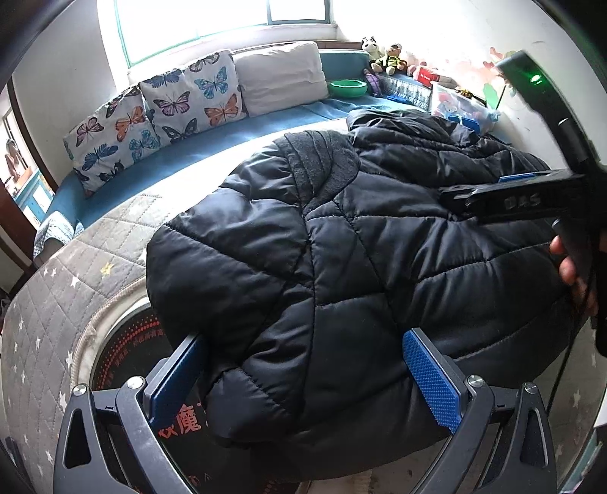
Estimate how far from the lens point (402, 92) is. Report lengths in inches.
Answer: 48.2 inches.
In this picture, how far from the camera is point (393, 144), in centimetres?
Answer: 15.1 centimetres.
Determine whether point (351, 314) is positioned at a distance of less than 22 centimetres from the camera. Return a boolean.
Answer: True
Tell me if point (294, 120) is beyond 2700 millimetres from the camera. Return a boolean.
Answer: False
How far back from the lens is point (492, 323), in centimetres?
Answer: 9.3 centimetres.
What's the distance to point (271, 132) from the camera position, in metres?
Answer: 1.054 metres.
